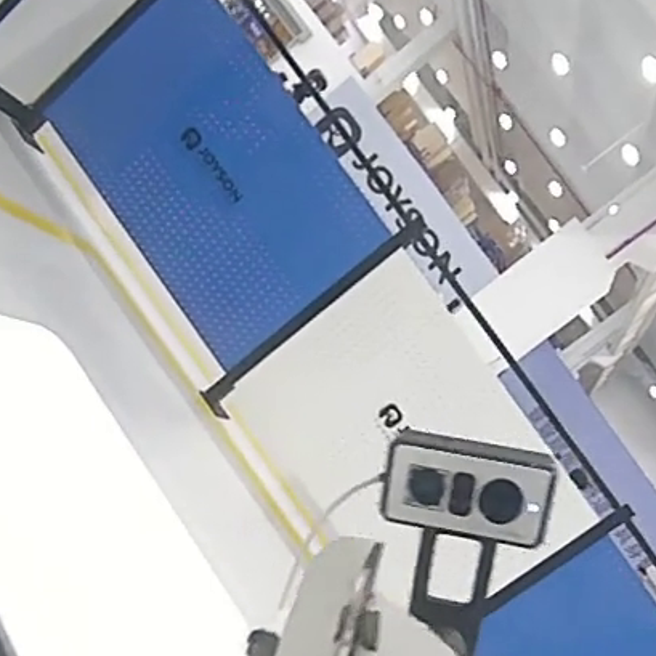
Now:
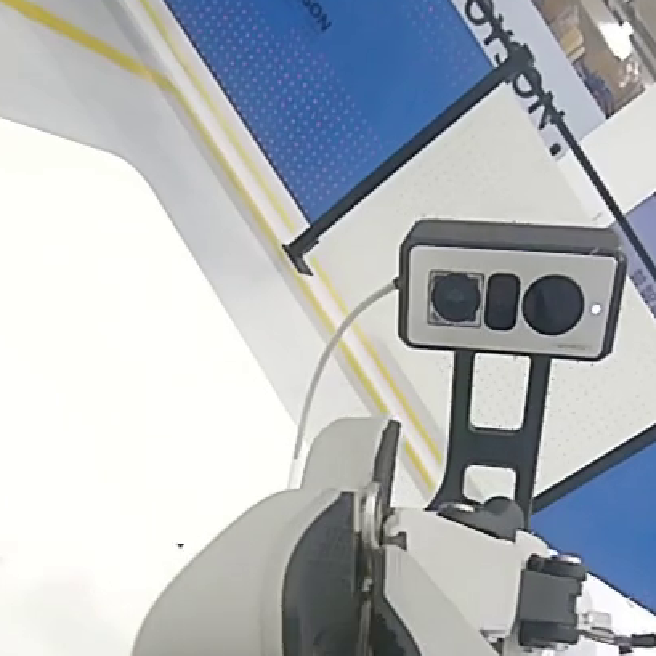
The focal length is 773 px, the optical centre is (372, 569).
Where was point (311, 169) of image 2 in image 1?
[227, 323]
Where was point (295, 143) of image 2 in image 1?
[211, 300]
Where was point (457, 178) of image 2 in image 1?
[364, 330]
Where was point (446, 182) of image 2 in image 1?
[353, 333]
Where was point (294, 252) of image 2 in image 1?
[211, 397]
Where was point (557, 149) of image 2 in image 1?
[453, 306]
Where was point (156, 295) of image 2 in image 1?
[76, 451]
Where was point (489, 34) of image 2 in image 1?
[387, 204]
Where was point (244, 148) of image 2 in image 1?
[164, 303]
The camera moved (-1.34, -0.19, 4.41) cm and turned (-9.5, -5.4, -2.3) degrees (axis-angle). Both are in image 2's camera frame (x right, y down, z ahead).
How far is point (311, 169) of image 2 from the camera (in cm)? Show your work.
Match in image 1: (227, 323)
Lens distortion: small
Corrected for the turn = (227, 323) rotated by (9.5, 5.4, 2.3) degrees = (307, 172)
Shift in x = 307 - 311 = -4 px, too small to triangulate
Depth by eye: about 319.1 cm
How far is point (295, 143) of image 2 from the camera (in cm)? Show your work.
Match in image 1: (211, 300)
Lens distortion: too large to triangulate
Depth by eye: about 317.7 cm
